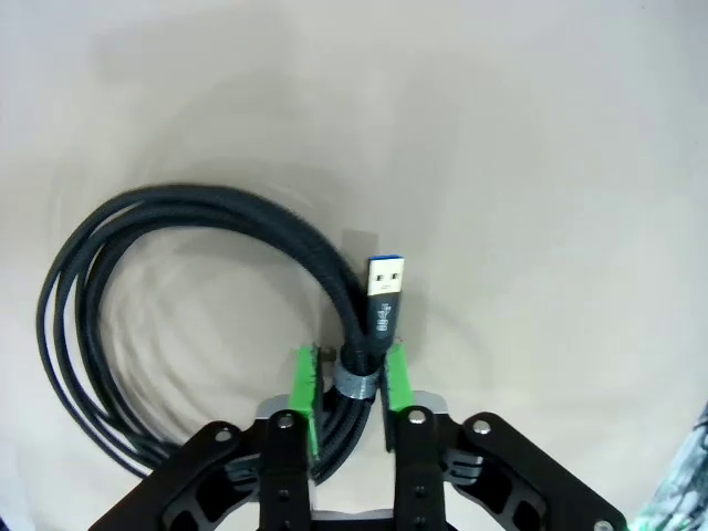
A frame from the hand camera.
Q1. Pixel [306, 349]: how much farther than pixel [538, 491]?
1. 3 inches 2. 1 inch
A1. 1.

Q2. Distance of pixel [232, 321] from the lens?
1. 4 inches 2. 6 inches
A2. 2.

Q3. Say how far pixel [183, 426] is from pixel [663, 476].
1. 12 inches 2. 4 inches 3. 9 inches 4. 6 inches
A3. 1.

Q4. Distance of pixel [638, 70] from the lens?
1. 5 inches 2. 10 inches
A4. 1.

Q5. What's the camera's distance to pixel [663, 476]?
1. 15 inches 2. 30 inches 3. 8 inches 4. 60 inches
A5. 3.

